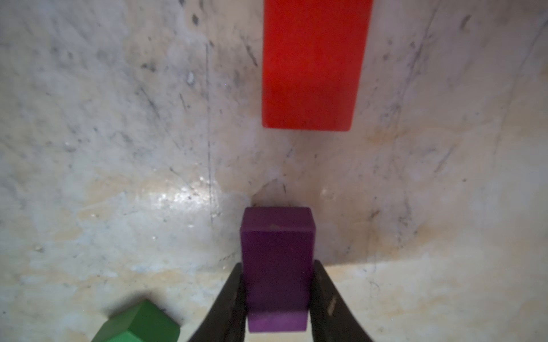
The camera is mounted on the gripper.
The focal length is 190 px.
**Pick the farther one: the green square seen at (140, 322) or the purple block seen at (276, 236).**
The green square.

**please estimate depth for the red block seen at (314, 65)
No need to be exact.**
Approximately 6 centimetres.

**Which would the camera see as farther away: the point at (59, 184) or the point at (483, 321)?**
The point at (483, 321).

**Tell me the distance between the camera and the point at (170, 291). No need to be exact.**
Approximately 11 centimetres.

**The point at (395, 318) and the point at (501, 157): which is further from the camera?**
The point at (395, 318).

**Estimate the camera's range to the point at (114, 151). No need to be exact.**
Approximately 8 centimetres.

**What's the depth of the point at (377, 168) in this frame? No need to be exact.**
Approximately 9 centimetres.

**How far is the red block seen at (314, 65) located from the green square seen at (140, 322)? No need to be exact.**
Approximately 14 centimetres.

